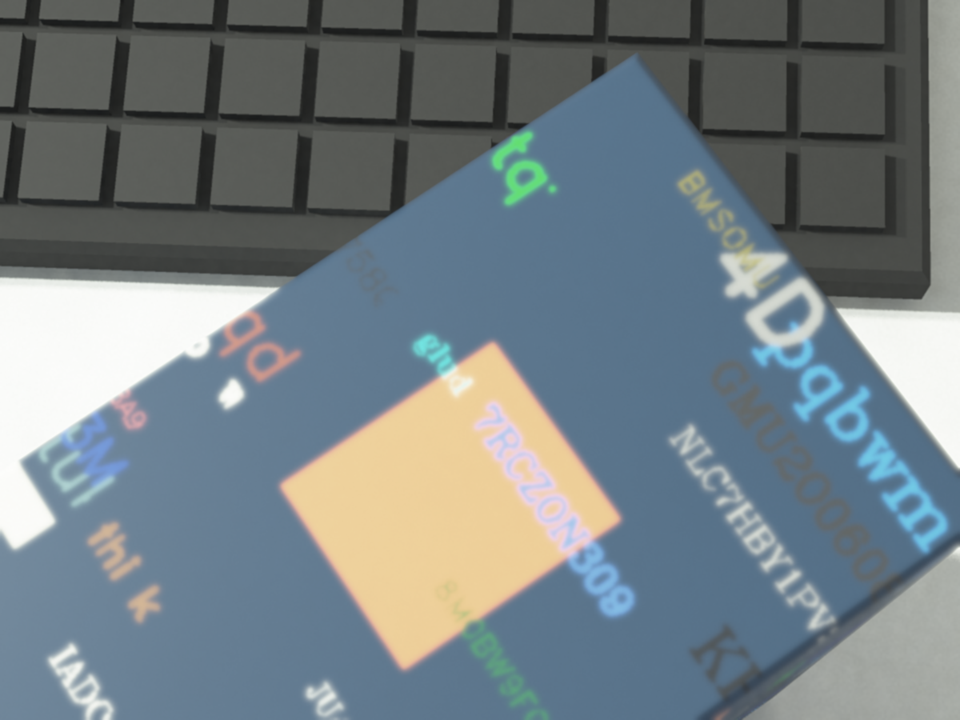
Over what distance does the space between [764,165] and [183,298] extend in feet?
0.39

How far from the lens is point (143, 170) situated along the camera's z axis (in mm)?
374

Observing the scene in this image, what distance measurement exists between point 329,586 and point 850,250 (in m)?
0.22

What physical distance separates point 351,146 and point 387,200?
13 mm

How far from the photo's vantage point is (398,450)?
17.6 cm

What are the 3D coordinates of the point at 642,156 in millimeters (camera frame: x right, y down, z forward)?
(16, -19, 182)

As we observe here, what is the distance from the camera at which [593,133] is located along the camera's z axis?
18.3 cm

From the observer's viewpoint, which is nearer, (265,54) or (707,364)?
(707,364)

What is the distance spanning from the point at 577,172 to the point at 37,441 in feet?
0.73

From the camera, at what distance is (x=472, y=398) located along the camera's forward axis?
0.581 feet

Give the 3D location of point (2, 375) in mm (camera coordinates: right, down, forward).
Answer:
(-95, 3, 382)

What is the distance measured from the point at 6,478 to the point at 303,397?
1.12 inches

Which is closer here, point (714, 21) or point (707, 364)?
point (707, 364)

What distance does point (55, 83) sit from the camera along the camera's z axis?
380 millimetres

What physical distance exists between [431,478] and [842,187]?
8.29 inches

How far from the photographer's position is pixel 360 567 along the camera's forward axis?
0.569 ft

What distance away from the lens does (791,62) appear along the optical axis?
0.38 m

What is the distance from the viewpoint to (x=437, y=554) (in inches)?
6.83

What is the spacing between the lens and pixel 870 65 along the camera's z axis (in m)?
0.37

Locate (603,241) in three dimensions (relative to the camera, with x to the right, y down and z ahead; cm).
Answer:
(1.2, -1.1, 18.0)
